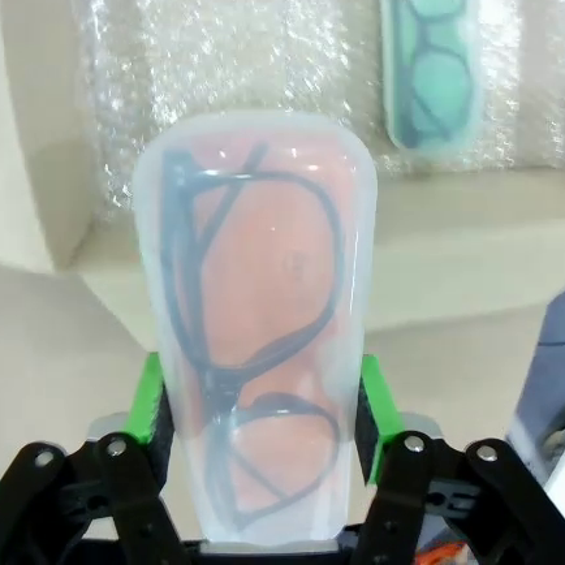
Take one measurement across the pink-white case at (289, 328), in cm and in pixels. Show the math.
Physical size ≈ 5.3 cm
Edges: (159, 328), (362, 328)
Apparent size = 362 - 159 = 203 px
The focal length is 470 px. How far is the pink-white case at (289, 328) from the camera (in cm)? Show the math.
Distance from the camera = focal length * physical size / apparent size = 470 * 5.3 / 203 = 12.3 cm
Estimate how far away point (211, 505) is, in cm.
13.7
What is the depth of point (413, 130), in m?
0.278
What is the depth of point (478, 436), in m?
0.482
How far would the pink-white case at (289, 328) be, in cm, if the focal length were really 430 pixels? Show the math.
Distance from the camera = focal length * physical size / apparent size = 430 * 5.3 / 203 = 11.2 cm
